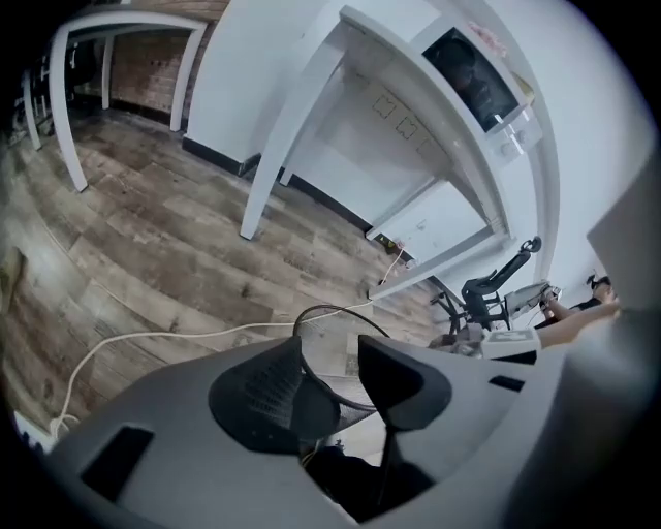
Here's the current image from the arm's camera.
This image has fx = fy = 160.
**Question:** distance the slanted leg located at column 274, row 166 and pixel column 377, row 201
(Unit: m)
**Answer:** 0.802 m.

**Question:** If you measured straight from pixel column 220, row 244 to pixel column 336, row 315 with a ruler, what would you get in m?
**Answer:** 0.581 m.

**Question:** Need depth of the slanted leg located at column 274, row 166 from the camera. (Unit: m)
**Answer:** 0.377 m.

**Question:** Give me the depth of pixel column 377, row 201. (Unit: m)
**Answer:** 1.000 m.

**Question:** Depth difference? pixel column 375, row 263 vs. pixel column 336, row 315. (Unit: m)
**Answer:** 0.398 m.

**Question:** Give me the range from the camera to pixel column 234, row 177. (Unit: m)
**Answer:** 0.728 m.

